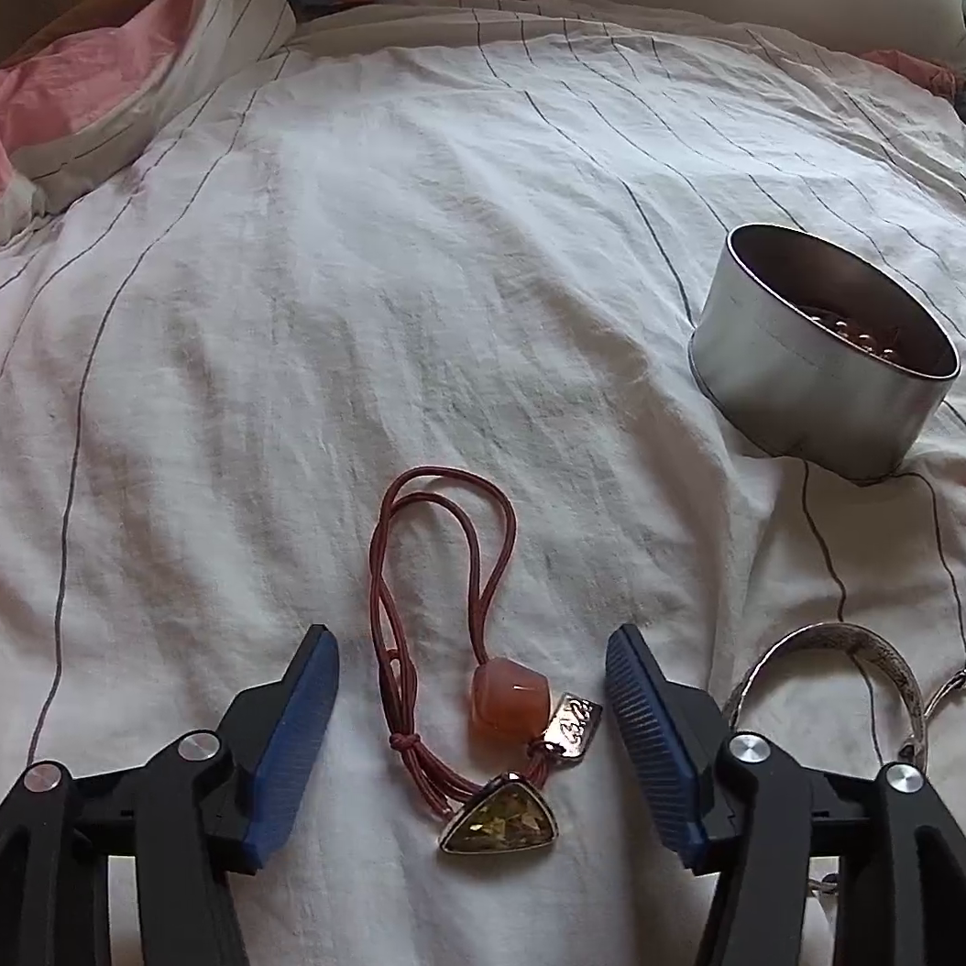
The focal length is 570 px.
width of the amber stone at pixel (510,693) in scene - 1.6 cm.
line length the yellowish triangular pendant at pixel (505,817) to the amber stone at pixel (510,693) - 2.5 cm.
